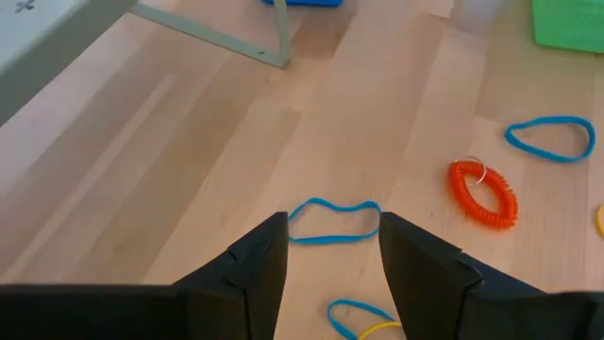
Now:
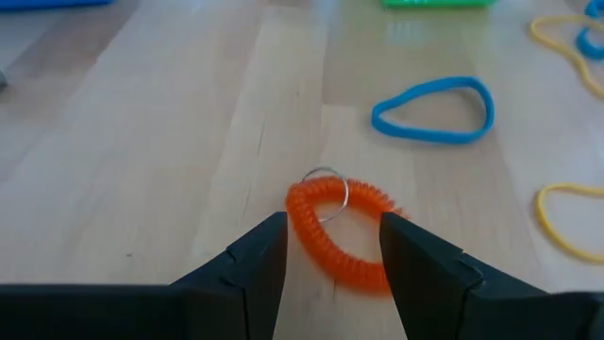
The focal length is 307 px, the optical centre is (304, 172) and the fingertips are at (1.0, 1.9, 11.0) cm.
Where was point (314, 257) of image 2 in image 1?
[459, 201]
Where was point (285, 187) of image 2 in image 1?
[448, 161]
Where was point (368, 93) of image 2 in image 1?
[508, 112]
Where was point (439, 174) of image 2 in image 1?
[540, 177]
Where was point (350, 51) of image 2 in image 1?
[502, 79]
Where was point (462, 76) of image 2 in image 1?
[579, 116]
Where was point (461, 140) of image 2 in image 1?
[562, 160]
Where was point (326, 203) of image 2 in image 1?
[470, 176]
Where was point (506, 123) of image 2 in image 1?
[599, 156]
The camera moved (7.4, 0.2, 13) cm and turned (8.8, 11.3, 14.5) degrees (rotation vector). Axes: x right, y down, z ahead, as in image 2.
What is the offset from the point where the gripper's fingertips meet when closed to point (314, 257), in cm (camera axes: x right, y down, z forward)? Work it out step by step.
Match in image 1: (459, 201)
Lens distortion: small
With the camera's turn undone = (459, 201) rotated by (-8.8, -11.3, -14.5) degrees = (399, 215)
Parallax in x = 399 − 314 = 85 px
Pixels from centre = 399 − 304 = 95 px
Depth = (focal length × move right − pixels from centre × move ahead) / parallax = (307 × 7.4 − 95 × 13) / 85 = (2271.8 − 1235) / 85 = 1036.8 / 85 = 12.2 cm
Right of the camera = (x − centre x) × depth / focal length = (314 − 304) × 12.2 / 307 = 0.4 cm
Down from the camera = (y − centre y) × depth / focal length = (257 − 172) × 12.2 / 307 = 3.4 cm
Offset = (right, down, depth) − fingertips = (0.4, 3.4, 12.2) − (1.0, 1.9, 11.0) = (-0.6, 1.5, 1.2) cm
Between the fingers? maybe
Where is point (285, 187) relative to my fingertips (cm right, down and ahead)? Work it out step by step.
Match in image 1: (448, 161)
Lens distortion: small
With the camera's turn undone = (448, 161) rotated by (-8.8, -11.3, -14.5) degrees = (379, 181)
Parallax in x = 379 − 285 = 94 px
Pixels from centre = 379 − 304 = 75 px
Depth = (focal length × move right − pixels from centre × move ahead) / parallax = (307 × 7.4 − 75 × 13) / 94 = (2271.8 − 975) / 94 = 1296.8 / 94 = 13.8 cm
Right of the camera = (x − centre x) × depth / focal length = (285 − 304) × 13.8 / 307 = -0.9 cm
Down from the camera = (y − centre y) × depth / focal length = (187 − 172) × 13.8 / 307 = 0.7 cm
Offset = (right, down, depth) − fingertips = (-0.9, 0.7, 13.8) − (1.0, 1.9, 11.0) = (-1.9, -1.2, 2.8) cm
Between the fingers? no
